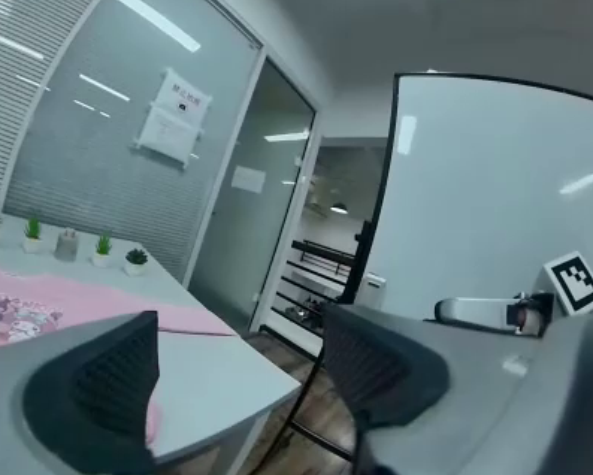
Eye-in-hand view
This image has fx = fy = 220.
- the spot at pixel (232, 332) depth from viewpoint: 56.1 cm
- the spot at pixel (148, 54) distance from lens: 75.9 cm
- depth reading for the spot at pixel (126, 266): 59.1 cm
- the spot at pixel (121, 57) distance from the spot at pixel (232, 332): 130.4 cm
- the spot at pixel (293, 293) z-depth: 257.2 cm
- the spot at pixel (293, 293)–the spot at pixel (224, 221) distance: 128.2 cm
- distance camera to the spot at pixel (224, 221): 166.8 cm
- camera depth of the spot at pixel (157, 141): 95.9 cm
